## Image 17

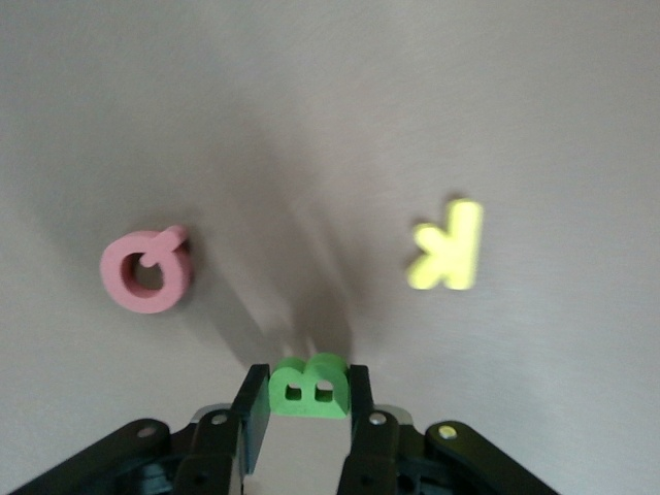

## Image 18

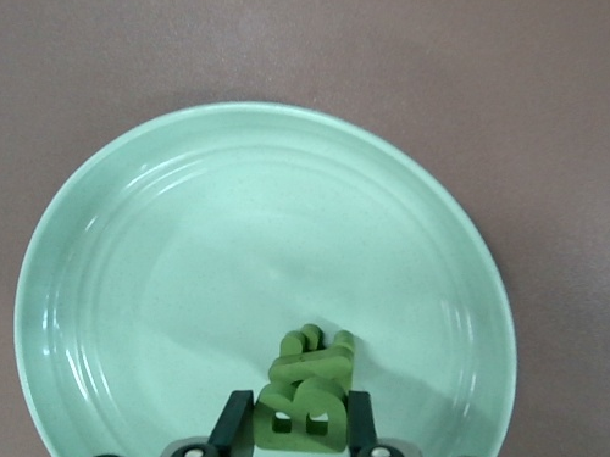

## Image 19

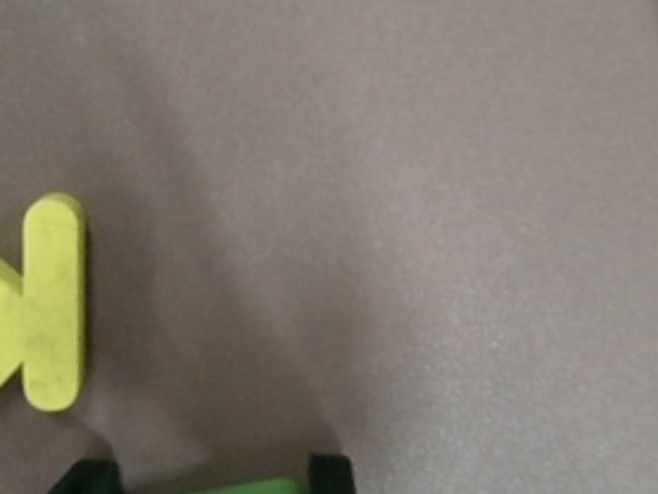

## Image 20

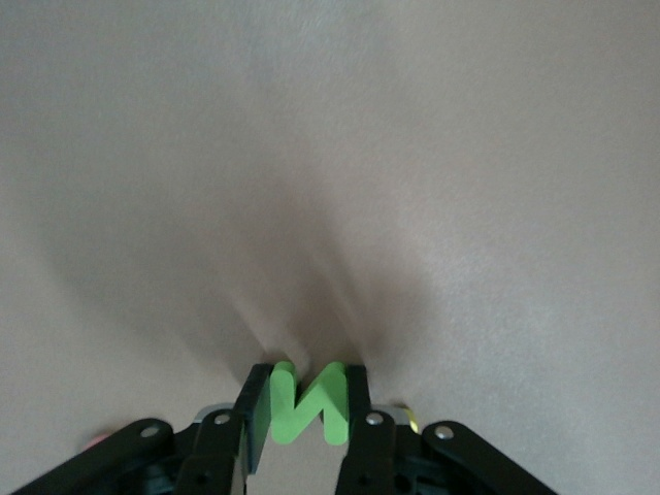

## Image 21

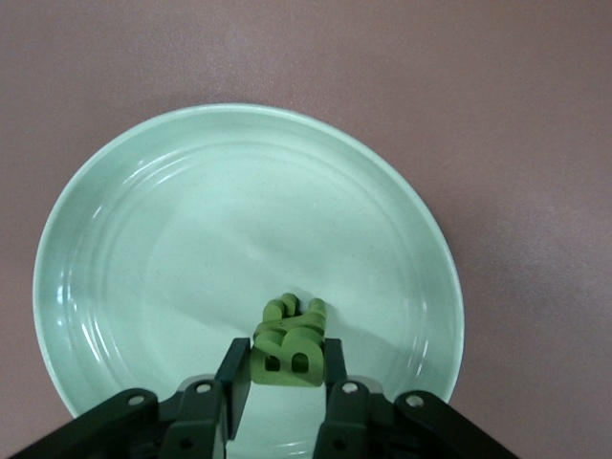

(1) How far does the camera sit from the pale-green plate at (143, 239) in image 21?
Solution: Along the camera's viewing axis, the pale-green plate at (143, 239) in image 21 is 18.8cm out.
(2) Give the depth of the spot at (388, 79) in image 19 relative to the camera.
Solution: Measured from the camera, the spot at (388, 79) in image 19 is 14.8cm away.
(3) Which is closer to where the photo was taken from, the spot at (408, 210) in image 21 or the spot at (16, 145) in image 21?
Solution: The nearer to the camera, of the spot at (408, 210) in image 21 and the spot at (16, 145) in image 21, is the spot at (408, 210) in image 21.
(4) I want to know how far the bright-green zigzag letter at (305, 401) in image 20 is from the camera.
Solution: As far as I can tell, the bright-green zigzag letter at (305, 401) in image 20 is 15.1cm from the camera.
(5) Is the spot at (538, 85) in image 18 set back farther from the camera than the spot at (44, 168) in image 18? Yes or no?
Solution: no
